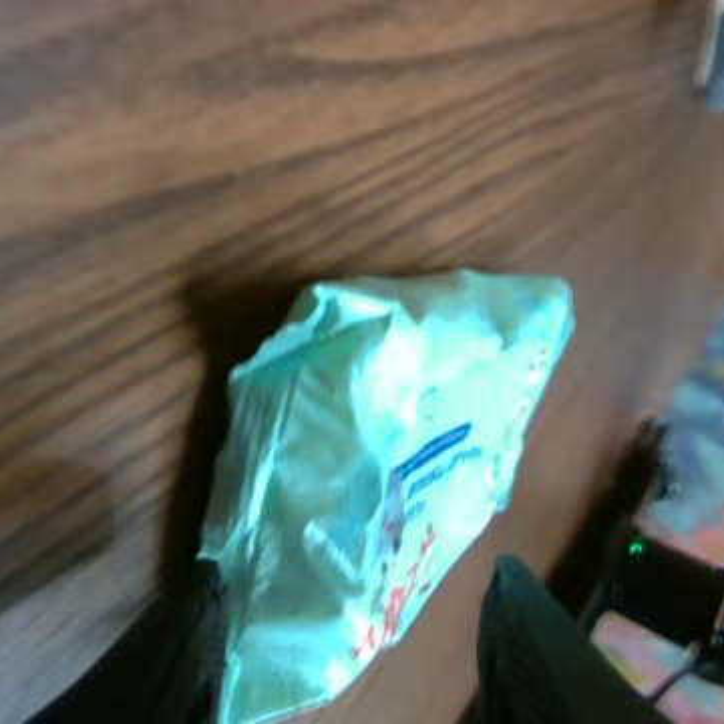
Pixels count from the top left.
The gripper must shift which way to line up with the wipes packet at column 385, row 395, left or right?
right
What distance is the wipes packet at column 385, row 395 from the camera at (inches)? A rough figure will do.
4
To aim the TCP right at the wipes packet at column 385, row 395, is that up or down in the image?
up
